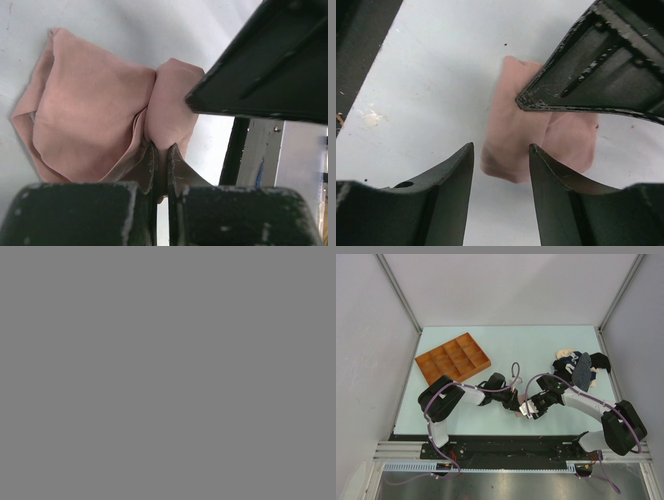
Q1. Please report the distance between the lens and the soft pale pink-beige cloth underwear at column 87, row 117. In metres, please.
A1. In this image, the depth of the soft pale pink-beige cloth underwear at column 87, row 117 is roughly 0.127 meters.

Q2. Say how far the soft pale pink-beige cloth underwear at column 87, row 117 is from the pale table at column 128, row 20. In metres, please.
A2. The vector from the soft pale pink-beige cloth underwear at column 87, row 117 to the pale table at column 128, row 20 has a length of 0.081 meters.

Q3. For this image, determine the depth of the point at column 142, row 93. In metres, please.
A3. The point at column 142, row 93 appears at a camera distance of 0.149 meters.

Q4. How far does the pale table at column 128, row 20 lie from the point of view of this shot (metres)?
A4. From where the picture was taken, the pale table at column 128, row 20 is about 0.151 meters away.

Q5. Where along the depth axis is the point at column 278, row 148, counting from the camera (metres)?
A5. The estimated depth of the point at column 278, row 148 from the camera is 0.345 meters.

Q6. What's the z-distance of the point at column 276, row 172 from the camera (metres)?
A6. The distance between the lens and the point at column 276, row 172 is 0.340 meters.

Q7. How far off is the point at column 135, row 40 from whoever took this picture (metres)?
A7. The z-distance from the camera to the point at column 135, row 40 is 0.156 meters.

